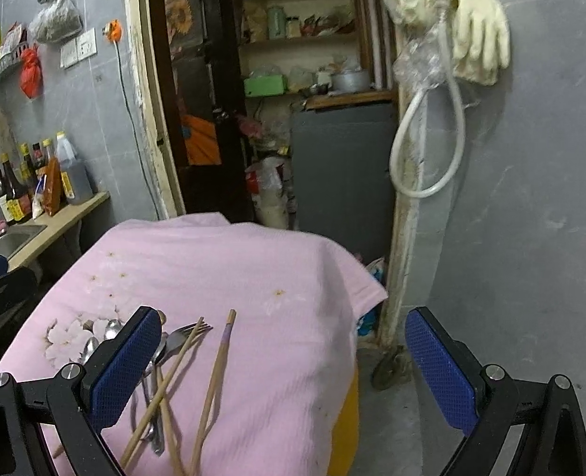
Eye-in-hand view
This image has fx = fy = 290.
depth of point (203,405) - 0.25 m.
point (43,336) z-depth - 0.31 m.
Distance (point (85,17), point (203,405)) - 1.02 m.
point (85,17) vs point (472,392) closest - Point (472,392).
farthest of point (261,168) and point (392,454) - Point (261,168).
spatial distance point (392,454) to point (55,339) - 0.99 m.
point (55,339) observed depth - 0.31 m.
3D distance between point (261,168) and point (472,392) - 1.74 m.
